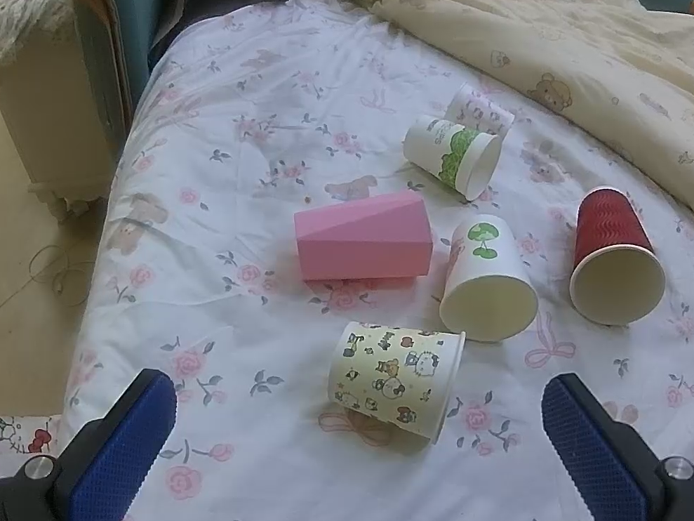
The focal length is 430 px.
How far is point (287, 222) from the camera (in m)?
0.37
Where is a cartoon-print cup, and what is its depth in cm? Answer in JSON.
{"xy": [396, 380], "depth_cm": 22.8}
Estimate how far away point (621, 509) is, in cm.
6.2
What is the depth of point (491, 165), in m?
0.42
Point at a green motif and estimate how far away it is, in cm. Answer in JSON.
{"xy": [483, 232], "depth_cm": 31.5}
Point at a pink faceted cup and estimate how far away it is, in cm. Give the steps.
Position in the image: (363, 236)
Edges: (297, 256), (430, 230)
Size in pixels = √((430 - 297)² + (256 - 230)²) = 136 px
Physical size ≈ 9.6 cm
Depth = focal length · physical size / size in pixels = 430 · 9.6 / 136 = 30.4 cm
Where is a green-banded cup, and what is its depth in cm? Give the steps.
Position in the image: (448, 151)
Edges: (440, 182), (459, 124)
Size in pixels = √((459 - 440)² + (182 - 124)²) = 61 px
Physical size ≈ 5.9 cm
Depth = focal length · physical size / size in pixels = 430 · 5.9 / 61 = 41.6 cm
